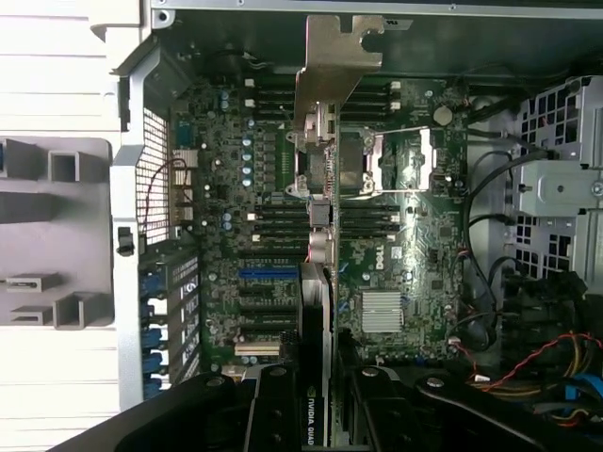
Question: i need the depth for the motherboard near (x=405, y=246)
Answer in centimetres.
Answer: 40.0 centimetres

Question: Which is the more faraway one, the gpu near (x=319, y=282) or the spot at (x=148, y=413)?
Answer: The gpu near (x=319, y=282)

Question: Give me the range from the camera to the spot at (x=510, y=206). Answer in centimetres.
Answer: 41.2 centimetres

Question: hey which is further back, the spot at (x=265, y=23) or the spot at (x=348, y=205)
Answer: The spot at (x=348, y=205)

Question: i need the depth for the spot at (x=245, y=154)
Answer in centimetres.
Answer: 38.1 centimetres

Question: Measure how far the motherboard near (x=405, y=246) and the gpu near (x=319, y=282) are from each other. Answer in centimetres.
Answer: 27.9 centimetres

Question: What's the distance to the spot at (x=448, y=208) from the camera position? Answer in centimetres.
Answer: 40.0 centimetres

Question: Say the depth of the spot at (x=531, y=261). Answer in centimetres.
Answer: 38.5 centimetres

